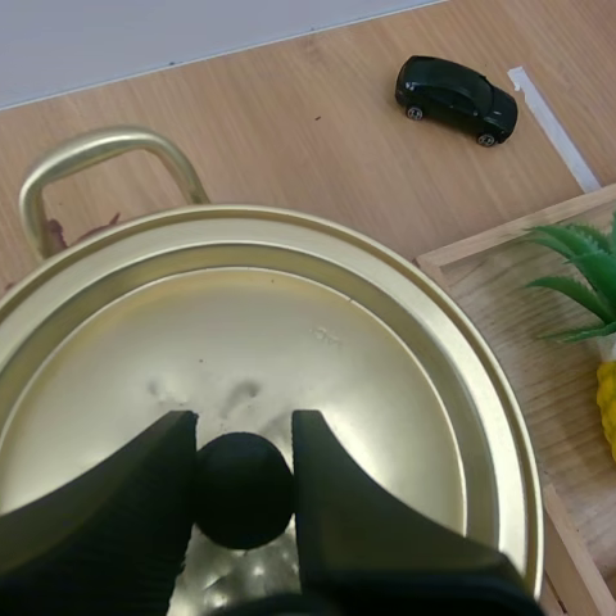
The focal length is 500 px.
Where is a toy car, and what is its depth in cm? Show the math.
Position in the image: (457, 100)
Endpoints: (397, 77), (516, 121)
Apparent span = sqrt((516 - 397)^2 + (121 - 77)^2) = 127 px
Physical span: about 6.8 cm
Distance from the camera = focal length * physical span / apparent span = 500 * 6.8 / 127 = 26.8 cm
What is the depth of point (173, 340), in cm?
14.9
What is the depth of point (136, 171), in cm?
24.0
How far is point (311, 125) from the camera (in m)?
0.26
